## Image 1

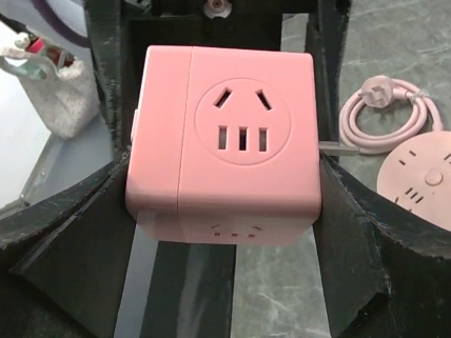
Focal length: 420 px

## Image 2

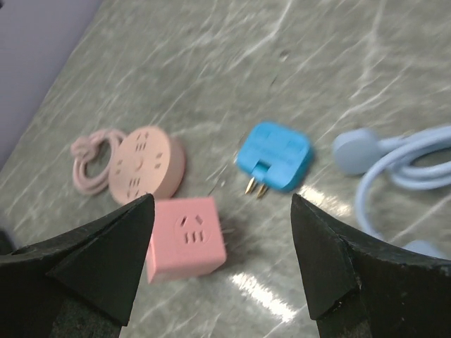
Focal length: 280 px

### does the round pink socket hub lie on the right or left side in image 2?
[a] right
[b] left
[b]

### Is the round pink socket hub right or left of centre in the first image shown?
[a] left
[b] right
[b]

